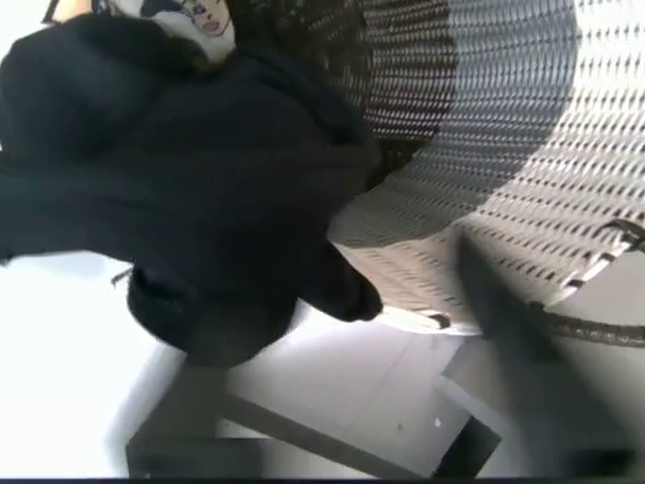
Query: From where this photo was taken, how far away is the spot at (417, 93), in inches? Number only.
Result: 23.3
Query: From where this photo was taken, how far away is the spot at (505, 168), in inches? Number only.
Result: 18.0
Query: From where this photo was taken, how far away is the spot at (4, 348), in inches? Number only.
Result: 21.6
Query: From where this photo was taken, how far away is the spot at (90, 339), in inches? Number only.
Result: 23.5
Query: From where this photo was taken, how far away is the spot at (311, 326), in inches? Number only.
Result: 30.7
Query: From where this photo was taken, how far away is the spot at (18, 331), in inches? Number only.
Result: 21.6
